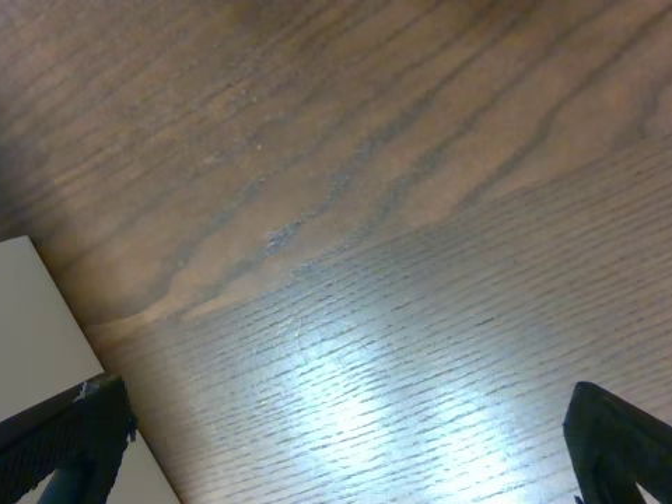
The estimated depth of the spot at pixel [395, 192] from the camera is 19.6 cm.
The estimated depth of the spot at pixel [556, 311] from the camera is 20.0 cm.
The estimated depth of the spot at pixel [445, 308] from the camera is 20.7 cm.
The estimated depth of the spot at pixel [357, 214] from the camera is 20.2 cm.
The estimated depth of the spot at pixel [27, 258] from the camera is 22.2 cm.
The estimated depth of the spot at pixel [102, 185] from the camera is 21.6 cm.
